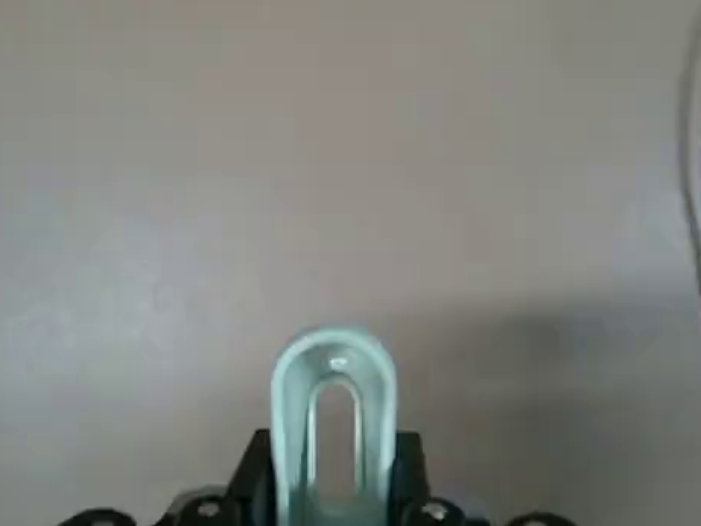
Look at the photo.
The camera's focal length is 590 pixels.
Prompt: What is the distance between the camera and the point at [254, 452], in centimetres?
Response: Somewhere near 13.6 centimetres.

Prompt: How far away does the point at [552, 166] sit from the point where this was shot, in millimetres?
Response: That's 332 millimetres.

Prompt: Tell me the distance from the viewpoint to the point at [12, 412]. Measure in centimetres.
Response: Depth: 31.1 centimetres.

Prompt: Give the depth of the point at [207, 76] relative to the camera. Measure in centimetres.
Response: The point at [207, 76] sits about 33.3 centimetres away.

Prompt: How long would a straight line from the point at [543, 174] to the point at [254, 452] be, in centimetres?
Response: I'd say 25.4 centimetres.

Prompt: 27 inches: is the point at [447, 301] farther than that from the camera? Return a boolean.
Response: false

